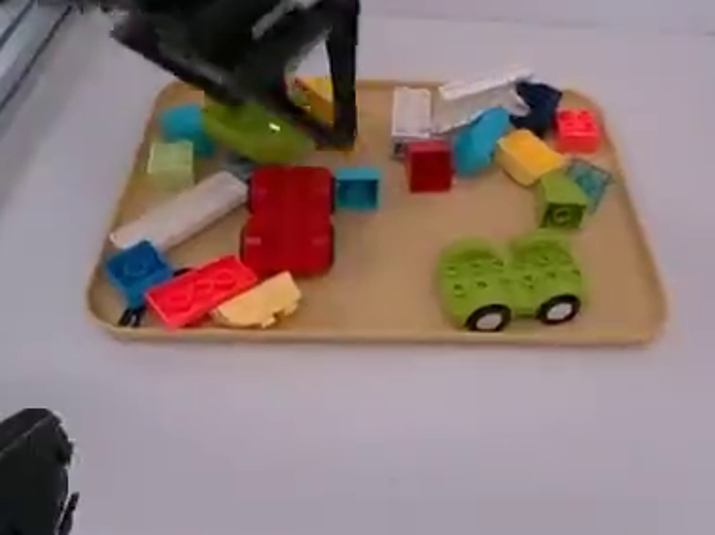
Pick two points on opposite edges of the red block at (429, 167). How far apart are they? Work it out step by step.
Actual span: about 3.8 cm
Opposite edges: (426, 140), (432, 189)
Span in the image = sqrt((432 - 426)^2 + (189 - 140)^2) = 49 px
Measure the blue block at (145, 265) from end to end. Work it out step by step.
Actual span: about 3.2 cm
Opposite edges: (118, 286), (160, 254)
Span in the image = sqrt((160 - 118)^2 + (286 - 254)^2) = 53 px
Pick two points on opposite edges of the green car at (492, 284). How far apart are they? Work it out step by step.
Actual span: about 9.4 cm
Opposite edges: (440, 290), (581, 274)
Span in the image = sqrt((581 - 440)^2 + (290 - 274)^2) = 142 px
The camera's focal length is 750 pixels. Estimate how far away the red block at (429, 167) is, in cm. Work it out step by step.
Depth = focal length * actual span / span in the image = 750 * 3.8 / 49 = 58.2 cm
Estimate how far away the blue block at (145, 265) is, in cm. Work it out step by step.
Depth = focal length * actual span / span in the image = 750 * 3.2 / 53 = 45.3 cm
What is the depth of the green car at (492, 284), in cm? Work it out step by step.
Depth = focal length * actual span / span in the image = 750 * 9.4 / 142 = 49.6 cm
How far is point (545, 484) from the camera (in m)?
0.412
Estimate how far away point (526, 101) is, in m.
0.624
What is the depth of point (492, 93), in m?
0.615
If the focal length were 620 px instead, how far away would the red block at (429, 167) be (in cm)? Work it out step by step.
Depth = focal length * actual span / span in the image = 620 * 3.8 / 49 = 48.1 cm
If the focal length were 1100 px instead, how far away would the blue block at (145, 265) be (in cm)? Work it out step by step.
Depth = focal length * actual span / span in the image = 1100 * 3.2 / 53 = 66.4 cm
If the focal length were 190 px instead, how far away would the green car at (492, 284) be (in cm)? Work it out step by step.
Depth = focal length * actual span / span in the image = 190 * 9.4 / 142 = 12.6 cm
